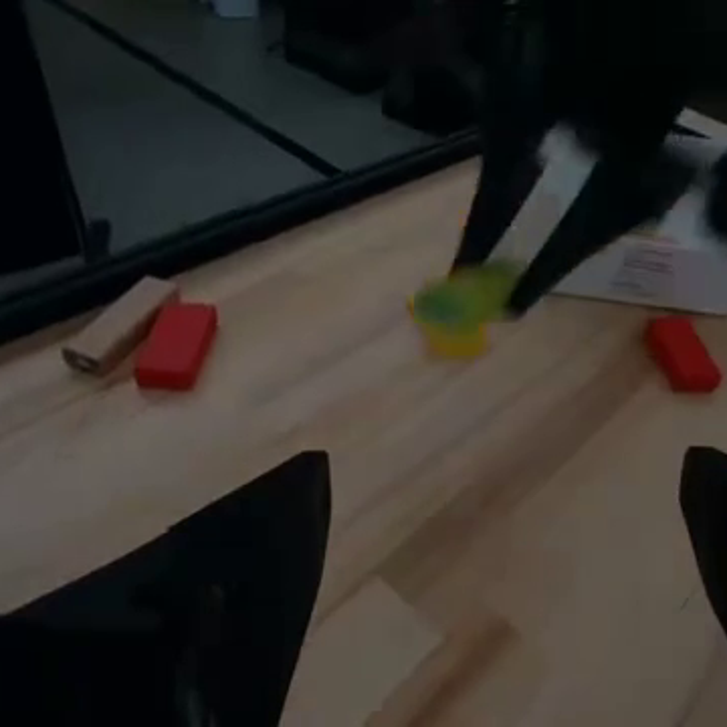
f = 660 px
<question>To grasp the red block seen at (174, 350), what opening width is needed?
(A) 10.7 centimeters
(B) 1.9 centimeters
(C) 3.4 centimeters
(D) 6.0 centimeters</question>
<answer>C</answer>
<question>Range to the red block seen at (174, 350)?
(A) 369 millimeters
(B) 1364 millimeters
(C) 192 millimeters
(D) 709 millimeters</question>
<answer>A</answer>
